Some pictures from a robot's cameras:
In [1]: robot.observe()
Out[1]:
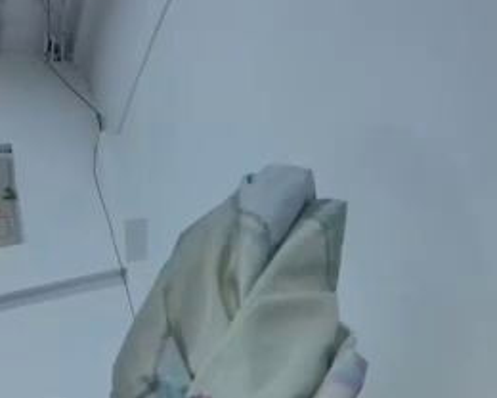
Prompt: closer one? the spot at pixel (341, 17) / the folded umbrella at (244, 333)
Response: the folded umbrella at (244, 333)

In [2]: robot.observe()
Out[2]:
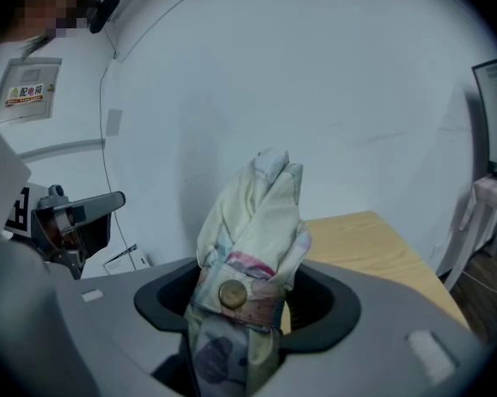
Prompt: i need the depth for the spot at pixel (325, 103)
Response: about 31.0 cm

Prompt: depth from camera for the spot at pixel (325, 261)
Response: about 25.9 cm

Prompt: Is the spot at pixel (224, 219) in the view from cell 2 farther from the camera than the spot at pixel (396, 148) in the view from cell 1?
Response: no

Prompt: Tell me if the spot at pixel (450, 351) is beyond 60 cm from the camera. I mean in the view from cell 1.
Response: no

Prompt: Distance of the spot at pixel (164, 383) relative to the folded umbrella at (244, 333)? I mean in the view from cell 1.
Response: about 2.4 cm

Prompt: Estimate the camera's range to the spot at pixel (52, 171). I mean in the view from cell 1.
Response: about 121.6 cm

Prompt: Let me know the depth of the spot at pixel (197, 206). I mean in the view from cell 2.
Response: about 59.2 cm

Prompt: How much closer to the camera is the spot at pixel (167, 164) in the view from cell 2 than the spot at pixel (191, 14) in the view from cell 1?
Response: 31.9 cm

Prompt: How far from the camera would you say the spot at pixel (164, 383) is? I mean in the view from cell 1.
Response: about 6.0 cm

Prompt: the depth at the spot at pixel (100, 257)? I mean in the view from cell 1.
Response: about 111.0 cm

